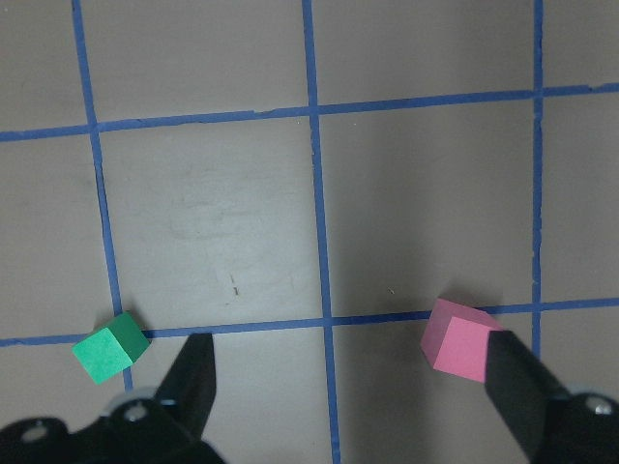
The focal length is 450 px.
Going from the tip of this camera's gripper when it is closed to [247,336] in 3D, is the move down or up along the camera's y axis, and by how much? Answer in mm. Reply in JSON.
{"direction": "down", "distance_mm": 84}

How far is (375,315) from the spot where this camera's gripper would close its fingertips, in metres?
0.366

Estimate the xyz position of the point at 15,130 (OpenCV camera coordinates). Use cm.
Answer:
(-32.5, -10.7, 48.6)

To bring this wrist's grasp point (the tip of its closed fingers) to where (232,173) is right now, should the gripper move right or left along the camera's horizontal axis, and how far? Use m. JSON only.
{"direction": "left", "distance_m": 0.104}

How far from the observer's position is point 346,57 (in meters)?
0.473

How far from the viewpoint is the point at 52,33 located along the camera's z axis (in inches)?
18.49

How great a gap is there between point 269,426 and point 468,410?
237mm

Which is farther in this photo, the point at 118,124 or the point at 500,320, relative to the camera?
the point at 500,320

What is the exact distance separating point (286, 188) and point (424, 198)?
151 millimetres

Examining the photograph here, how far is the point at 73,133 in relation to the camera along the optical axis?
48.6 cm

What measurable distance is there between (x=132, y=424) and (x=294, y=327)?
17.00 inches

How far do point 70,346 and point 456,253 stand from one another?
455 millimetres

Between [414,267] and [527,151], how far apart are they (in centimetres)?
17.4

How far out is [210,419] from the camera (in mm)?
538

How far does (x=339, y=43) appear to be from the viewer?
471 mm

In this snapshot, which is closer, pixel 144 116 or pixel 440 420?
pixel 144 116

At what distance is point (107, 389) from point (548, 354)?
0.517 m

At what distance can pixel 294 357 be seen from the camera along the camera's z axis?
0.525 metres

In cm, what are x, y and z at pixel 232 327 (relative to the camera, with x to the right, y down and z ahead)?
(-9.7, 11.1, 52.0)

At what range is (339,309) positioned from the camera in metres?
0.516

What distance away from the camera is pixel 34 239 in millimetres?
505

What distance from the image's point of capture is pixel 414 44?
1.544 feet

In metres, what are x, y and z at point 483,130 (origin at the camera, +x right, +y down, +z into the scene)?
(0.177, -0.107, 0.484)

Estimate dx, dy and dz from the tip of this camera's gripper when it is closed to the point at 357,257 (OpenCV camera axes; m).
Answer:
(0.033, -0.008, 0.347)

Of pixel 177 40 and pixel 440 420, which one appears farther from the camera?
pixel 440 420
